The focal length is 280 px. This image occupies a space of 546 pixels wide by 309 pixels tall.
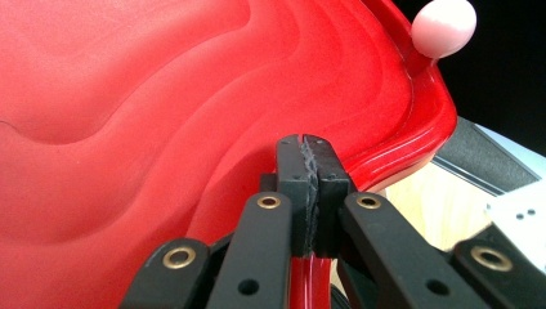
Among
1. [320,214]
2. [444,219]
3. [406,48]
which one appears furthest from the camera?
[444,219]

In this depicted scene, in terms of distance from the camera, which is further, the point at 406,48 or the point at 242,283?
the point at 406,48

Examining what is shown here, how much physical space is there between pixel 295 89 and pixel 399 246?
0.11 m

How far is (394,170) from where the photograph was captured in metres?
0.12

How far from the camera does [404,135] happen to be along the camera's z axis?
13.4 centimetres

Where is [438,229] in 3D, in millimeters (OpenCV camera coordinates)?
(274, 125, 455)

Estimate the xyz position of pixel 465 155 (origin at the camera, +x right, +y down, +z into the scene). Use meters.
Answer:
(0.898, 0.006, 1.281)

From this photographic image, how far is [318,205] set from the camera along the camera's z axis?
82 mm

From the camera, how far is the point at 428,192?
19.45 inches

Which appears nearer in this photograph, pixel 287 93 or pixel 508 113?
pixel 287 93

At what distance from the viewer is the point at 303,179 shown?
8.0 cm

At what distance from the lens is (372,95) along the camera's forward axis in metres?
0.16

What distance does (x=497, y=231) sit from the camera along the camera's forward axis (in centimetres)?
19.1

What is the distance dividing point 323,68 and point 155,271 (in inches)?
5.38

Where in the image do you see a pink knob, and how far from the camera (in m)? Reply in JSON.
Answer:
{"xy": [443, 26], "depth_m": 0.142}

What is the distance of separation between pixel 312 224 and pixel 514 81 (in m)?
1.41

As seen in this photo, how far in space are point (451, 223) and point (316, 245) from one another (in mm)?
484

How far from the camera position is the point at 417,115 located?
15.0 cm
